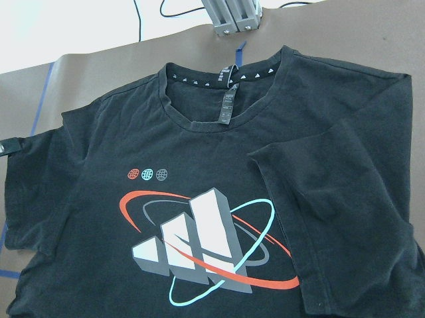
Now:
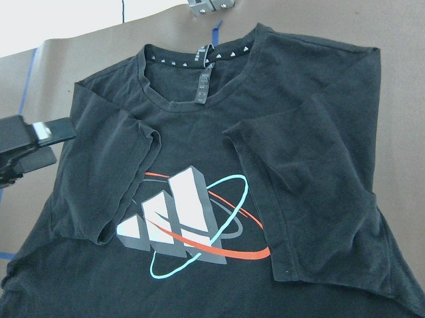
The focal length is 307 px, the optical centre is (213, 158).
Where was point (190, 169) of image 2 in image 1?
[212, 191]
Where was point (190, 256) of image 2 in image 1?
[213, 283]
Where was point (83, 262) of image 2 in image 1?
[96, 285]
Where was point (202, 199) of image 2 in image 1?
[226, 223]
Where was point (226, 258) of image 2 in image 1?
[251, 286]
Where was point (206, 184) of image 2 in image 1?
[229, 207]
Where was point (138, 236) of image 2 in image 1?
[156, 260]
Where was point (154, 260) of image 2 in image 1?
[173, 286]
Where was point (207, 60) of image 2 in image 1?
[231, 81]
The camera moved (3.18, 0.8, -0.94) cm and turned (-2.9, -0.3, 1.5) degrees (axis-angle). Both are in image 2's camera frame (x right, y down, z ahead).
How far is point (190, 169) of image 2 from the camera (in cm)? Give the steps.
Match in image 1: (212, 191)
Lens distortion: small
Without the rotation = (212, 191) rotated by (2.9, 0.3, -1.5) degrees = (214, 175)
Shift in x = 214 - 190 = 24 px
Pixels from centre = 214 - 213 = 1 px
Depth = (focal length · move right - pixels from centre · move ahead) / shift = (307 · 3.18 - 1 · (-0.94)) / 24 = (976.26 - (-0.94)) / 24 = 977.2 / 24 = 40.7 cm
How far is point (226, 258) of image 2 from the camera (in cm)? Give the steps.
Match in image 1: (251, 286)
Lens distortion: small
Without the rotation = (251, 286) rotated by (2.9, 0.3, -1.5) degrees = (255, 267)
Shift in x = 255 - 226 = 29 px
Pixels from centre = 255 - 213 = 42 px
Depth = (focal length · move right - pixels from centre · move ahead) / shift = (307 · 3.18 - 42 · (-0.94)) / 29 = (976.26 - (-39.48)) / 29 = 1015.74 / 29 = 35.0 cm
